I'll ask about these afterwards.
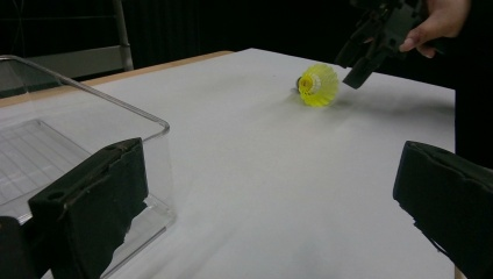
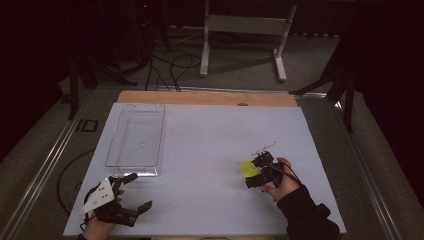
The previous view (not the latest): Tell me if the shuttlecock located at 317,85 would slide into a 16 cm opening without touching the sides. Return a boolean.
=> true
